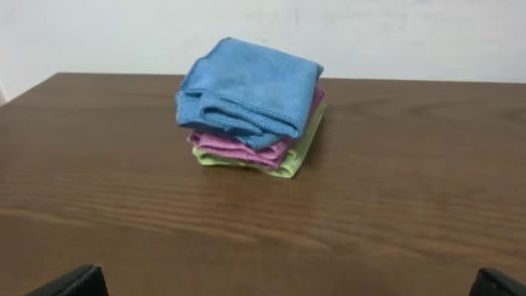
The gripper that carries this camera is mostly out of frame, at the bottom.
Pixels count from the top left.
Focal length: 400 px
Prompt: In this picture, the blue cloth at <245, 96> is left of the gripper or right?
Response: left

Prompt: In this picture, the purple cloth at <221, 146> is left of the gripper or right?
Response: left

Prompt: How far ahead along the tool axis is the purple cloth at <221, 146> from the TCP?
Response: 0.28m

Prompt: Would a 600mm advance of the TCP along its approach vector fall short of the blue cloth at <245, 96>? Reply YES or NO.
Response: NO

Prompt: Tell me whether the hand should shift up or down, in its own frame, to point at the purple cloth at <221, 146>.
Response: down

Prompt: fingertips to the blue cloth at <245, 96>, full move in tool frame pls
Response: 0.04m to the left; 0.05m down; 0.29m forward

